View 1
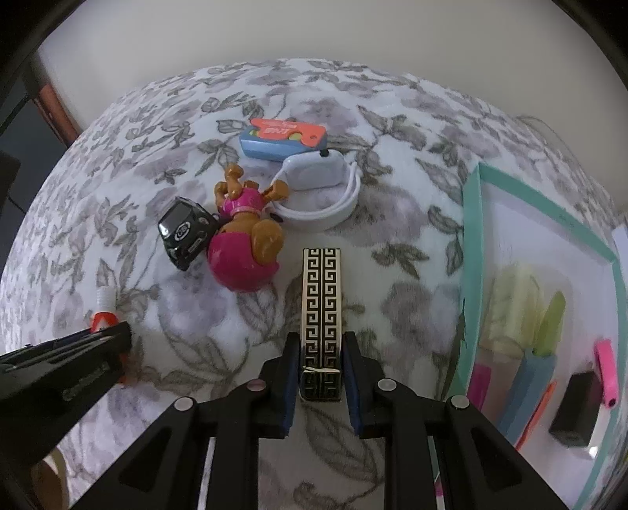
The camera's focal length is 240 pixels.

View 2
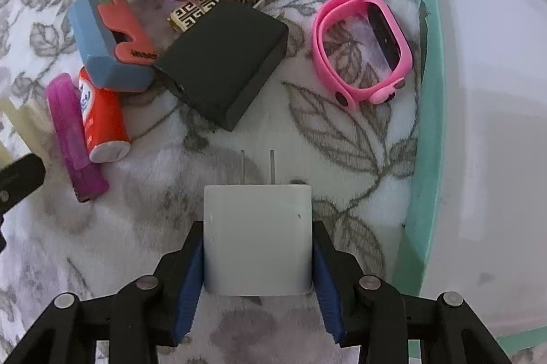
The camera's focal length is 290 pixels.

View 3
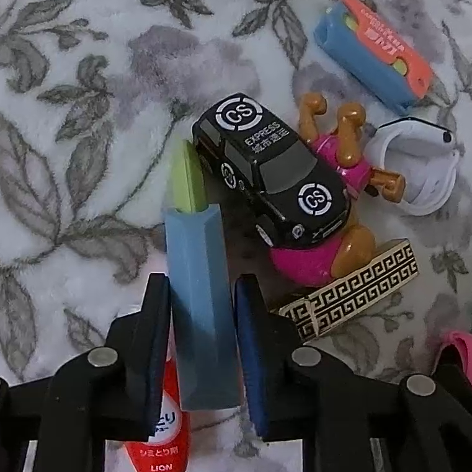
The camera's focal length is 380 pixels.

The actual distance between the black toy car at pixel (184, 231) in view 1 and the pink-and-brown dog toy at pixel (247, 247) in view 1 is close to 3.5 cm.
